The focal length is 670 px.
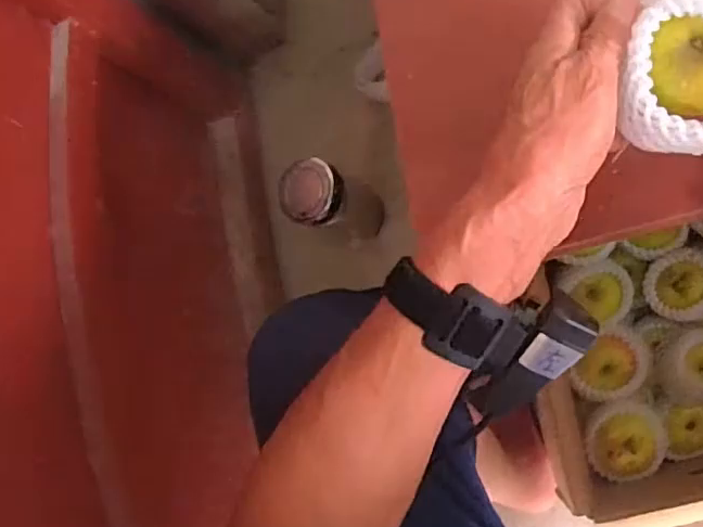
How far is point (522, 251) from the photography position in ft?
0.969

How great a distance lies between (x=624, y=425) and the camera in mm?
590

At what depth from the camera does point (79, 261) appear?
1.831ft

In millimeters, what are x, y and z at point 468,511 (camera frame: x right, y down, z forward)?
(70, 166, 423)

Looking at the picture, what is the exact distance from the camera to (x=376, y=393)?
0.316m

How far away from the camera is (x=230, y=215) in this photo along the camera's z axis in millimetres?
859

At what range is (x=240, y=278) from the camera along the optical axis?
840mm

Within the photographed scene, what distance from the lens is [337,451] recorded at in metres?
0.322

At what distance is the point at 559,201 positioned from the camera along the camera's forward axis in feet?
0.955

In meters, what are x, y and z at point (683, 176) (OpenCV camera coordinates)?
(0.211, -0.057, 0.387)

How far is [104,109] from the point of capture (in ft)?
2.159
